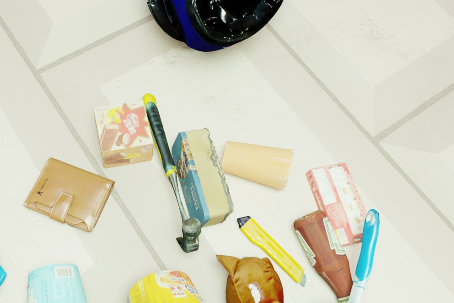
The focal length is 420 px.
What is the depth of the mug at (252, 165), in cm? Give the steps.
Edge pixels: (222, 155), (290, 171)
Physical span parallel to the image plane ≈ 13.0 cm
Span in the image = √((290 − 222)² + (171 − 155)²) = 70 px
Depth = focal length × physical span / span in the image = 420 × 13.0 / 70 = 78.0 cm
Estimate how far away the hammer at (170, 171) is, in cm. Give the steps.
Edge pixels: (150, 94), (189, 252)
Physical span parallel to the image plane ≈ 29.5 cm
Span in the image = √((189 − 150)² + (252 − 94)²) = 163 px
Depth = focal length × physical span / span in the image = 420 × 29.5 / 163 = 76.0 cm
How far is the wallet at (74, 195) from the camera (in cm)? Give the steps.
Edge pixels: (36, 180), (103, 210)
Physical span parallel to the image plane ≈ 13.1 cm
Span in the image = √((103 − 36)² + (210 − 180)²) = 73 px
Depth = focal length × physical span / span in the image = 420 × 13.1 / 73 = 75.4 cm
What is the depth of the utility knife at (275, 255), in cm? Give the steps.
Edge pixels: (238, 218), (305, 284)
Physical span parallel to the image plane ≈ 16.7 cm
Span in the image = √((305 − 238)² + (284 − 218)²) = 94 px
Depth = focal length × physical span / span in the image = 420 × 16.7 / 94 = 74.6 cm
